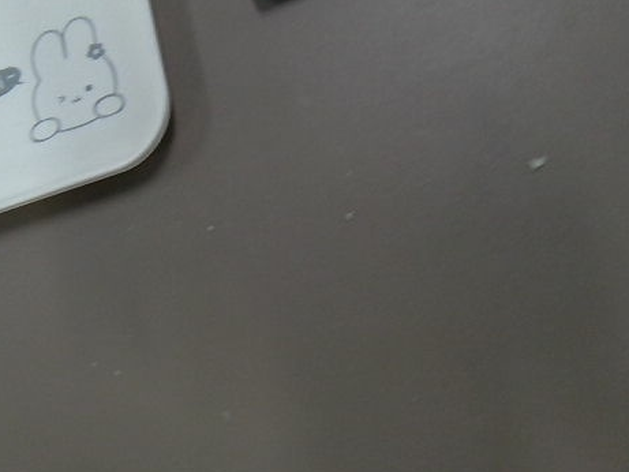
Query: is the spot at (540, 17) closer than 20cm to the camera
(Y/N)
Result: N
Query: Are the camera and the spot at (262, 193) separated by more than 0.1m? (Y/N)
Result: Y
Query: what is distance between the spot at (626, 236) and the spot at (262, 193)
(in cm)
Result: 15.9cm
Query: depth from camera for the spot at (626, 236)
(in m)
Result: 0.268m
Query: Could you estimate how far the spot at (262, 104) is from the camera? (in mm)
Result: 311mm
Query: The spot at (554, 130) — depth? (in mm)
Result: 279mm
